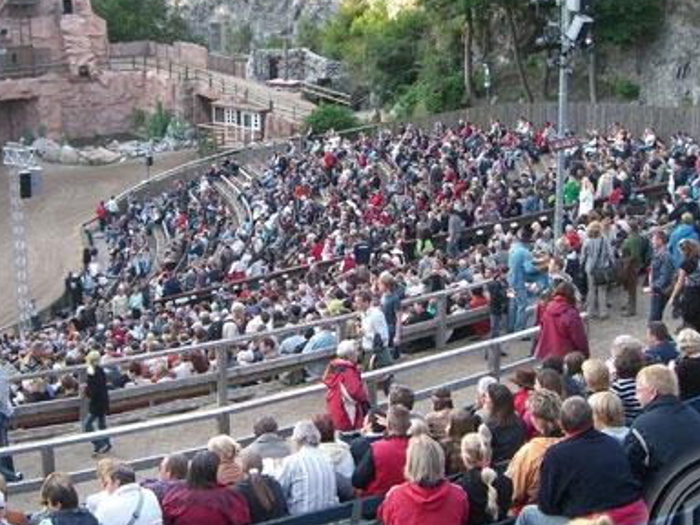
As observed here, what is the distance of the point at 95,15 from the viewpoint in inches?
2586

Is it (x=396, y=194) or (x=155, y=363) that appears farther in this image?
(x=396, y=194)

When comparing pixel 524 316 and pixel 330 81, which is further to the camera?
pixel 330 81

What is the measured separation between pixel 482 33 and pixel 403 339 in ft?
111

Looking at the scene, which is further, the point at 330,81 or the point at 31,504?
the point at 330,81

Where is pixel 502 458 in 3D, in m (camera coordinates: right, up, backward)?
(0.99, -1.27, -7.70)

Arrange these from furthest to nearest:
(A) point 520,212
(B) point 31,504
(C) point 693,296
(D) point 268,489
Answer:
(A) point 520,212 > (C) point 693,296 > (B) point 31,504 > (D) point 268,489

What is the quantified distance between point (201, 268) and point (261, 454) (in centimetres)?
1761

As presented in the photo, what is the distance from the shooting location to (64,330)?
23.0 meters

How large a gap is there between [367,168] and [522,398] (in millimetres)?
23377

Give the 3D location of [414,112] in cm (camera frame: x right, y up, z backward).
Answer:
(259, 603, -4717)

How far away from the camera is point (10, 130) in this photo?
195 feet

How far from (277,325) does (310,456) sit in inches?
328

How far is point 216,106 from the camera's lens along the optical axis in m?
60.3

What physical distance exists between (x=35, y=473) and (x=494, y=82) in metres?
37.0

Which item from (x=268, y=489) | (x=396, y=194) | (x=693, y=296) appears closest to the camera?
(x=268, y=489)

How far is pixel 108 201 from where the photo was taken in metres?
42.4

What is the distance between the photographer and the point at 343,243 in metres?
22.8

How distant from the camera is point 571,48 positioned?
53.4 ft

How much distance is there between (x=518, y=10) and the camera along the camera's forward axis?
4459 centimetres

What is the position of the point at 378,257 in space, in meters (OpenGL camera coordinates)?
(0.50, 0.08, -20.73)

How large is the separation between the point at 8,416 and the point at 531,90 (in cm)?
3538

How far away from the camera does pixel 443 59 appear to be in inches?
1888
